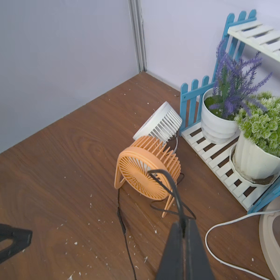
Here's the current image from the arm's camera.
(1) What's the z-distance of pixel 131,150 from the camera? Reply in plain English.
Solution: Its depth is about 0.305 m.
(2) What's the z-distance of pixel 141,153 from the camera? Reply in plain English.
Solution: Its depth is about 0.295 m.
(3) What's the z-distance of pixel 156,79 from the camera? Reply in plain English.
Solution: Its depth is about 0.699 m.
